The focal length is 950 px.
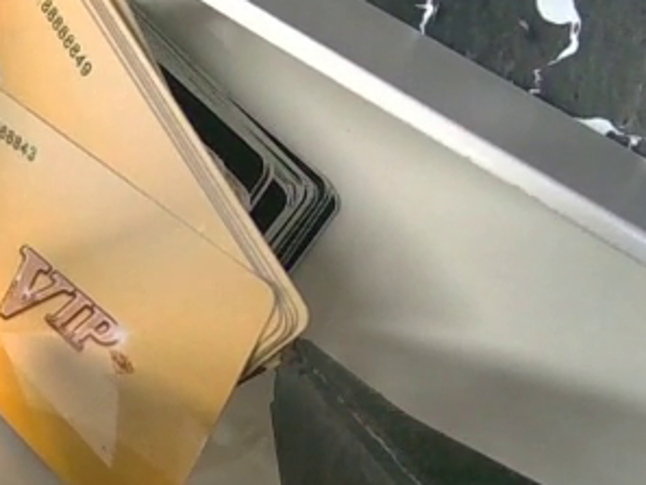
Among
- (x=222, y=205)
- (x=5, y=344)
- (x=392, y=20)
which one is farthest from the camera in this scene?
(x=392, y=20)

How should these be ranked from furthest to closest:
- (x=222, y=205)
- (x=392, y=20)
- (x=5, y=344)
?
(x=392, y=20) > (x=5, y=344) > (x=222, y=205)

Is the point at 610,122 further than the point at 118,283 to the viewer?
Yes

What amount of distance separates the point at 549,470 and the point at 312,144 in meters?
0.078

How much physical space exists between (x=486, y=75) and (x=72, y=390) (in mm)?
93

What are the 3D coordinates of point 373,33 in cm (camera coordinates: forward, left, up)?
(15.6, -0.7, 3.3)

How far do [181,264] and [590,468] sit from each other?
8.4 centimetres

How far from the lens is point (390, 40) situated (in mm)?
158

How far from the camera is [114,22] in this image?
15.5 cm

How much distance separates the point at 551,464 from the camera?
0.185 meters

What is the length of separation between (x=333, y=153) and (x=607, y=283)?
0.058m

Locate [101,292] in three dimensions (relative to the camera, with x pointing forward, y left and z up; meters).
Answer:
(0.157, 0.038, -0.009)

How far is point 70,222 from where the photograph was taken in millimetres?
160

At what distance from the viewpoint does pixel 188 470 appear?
0.150 m

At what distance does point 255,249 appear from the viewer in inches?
5.69

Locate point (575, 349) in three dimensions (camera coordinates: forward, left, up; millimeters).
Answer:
(181, -43, -19)

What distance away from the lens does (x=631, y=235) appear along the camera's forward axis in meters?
0.097

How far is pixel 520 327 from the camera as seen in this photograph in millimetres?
186

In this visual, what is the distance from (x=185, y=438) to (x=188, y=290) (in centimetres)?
2.4

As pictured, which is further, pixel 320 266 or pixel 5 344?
pixel 320 266

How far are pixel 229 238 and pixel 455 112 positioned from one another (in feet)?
0.149

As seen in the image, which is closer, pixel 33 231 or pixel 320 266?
pixel 33 231

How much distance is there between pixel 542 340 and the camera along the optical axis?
18.4cm
